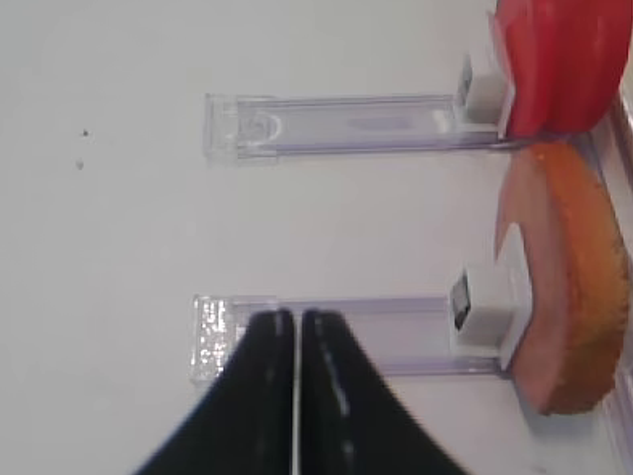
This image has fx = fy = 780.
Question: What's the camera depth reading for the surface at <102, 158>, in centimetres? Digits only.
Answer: 36.6

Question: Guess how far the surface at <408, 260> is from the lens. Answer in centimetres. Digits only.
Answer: 34.0

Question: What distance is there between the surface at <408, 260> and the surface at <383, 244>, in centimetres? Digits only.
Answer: 1.3

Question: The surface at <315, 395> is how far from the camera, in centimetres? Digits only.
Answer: 9.3

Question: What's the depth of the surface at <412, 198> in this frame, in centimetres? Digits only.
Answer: 35.6

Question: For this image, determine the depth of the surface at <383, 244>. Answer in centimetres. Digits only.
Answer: 34.4

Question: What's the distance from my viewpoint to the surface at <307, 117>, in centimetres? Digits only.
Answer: 37.7

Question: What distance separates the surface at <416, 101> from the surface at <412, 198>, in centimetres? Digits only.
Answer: 5.5

